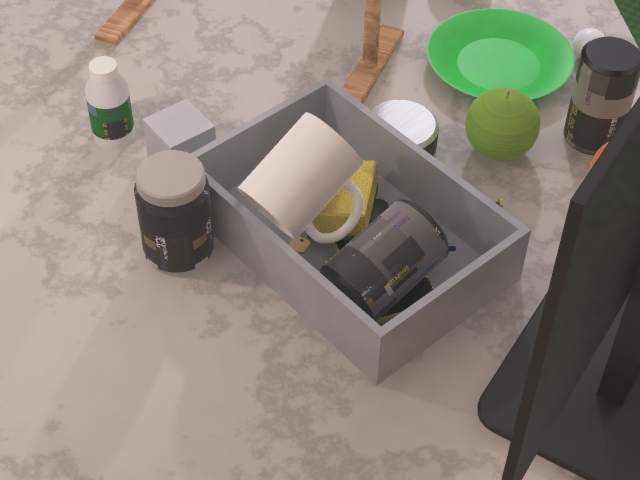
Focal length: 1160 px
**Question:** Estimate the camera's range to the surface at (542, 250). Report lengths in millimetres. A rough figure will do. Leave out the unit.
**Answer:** 1207

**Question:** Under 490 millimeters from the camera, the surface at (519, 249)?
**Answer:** No.

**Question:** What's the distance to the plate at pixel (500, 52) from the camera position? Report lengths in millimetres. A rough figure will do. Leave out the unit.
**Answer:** 1418

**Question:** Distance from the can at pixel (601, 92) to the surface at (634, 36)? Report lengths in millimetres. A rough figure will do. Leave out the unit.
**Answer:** 1729

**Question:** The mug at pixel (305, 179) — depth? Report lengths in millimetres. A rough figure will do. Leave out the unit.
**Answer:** 1105

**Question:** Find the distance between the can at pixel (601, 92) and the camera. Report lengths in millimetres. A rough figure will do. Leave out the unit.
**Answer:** 1232

